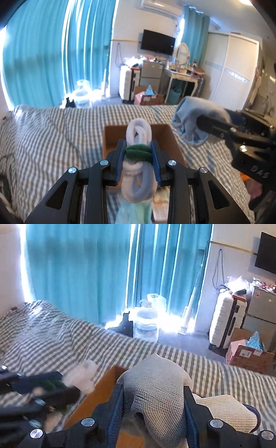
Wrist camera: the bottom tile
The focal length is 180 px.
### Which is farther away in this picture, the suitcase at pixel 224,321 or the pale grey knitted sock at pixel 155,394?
the suitcase

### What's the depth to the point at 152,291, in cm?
230.8cm

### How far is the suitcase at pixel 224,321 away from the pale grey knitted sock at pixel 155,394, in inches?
69.7in

